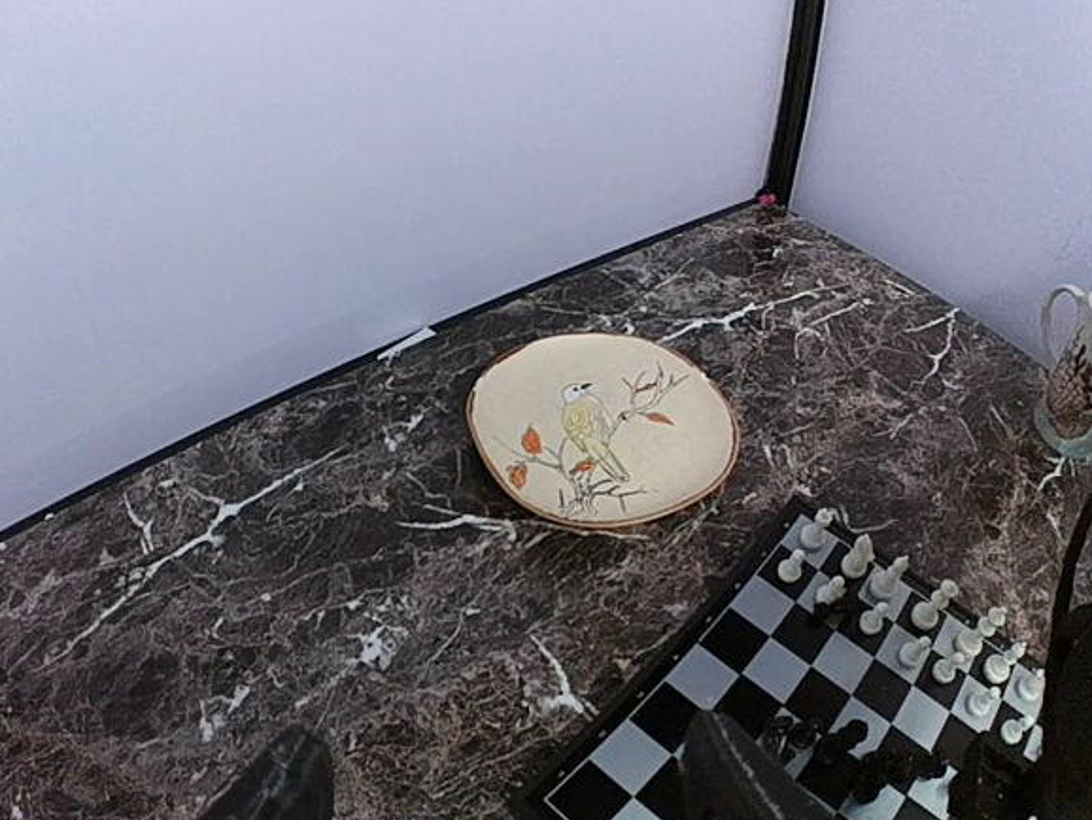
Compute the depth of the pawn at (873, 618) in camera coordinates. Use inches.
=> 13.3 in.
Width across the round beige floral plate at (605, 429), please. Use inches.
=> 7.7 in.
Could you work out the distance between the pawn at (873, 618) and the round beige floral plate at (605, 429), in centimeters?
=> 23.7 cm.
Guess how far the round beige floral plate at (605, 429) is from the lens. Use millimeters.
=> 482 mm.
